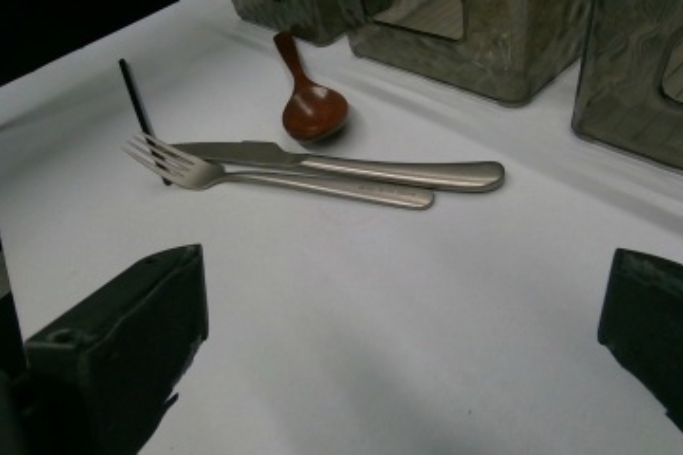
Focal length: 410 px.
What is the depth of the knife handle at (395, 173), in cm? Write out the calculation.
Real span ~ 9.4 cm
Opposite edges: (323, 171), (503, 177)
Span in the image = sqrt((503 - 323)**2 + (177 - 171)**2) = 180 px
Depth = focal length * real span / span in the image = 410 * 9.4 / 180 = 21.4 cm
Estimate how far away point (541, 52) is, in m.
0.21
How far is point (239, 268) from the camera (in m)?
0.20
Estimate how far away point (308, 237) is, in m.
0.20
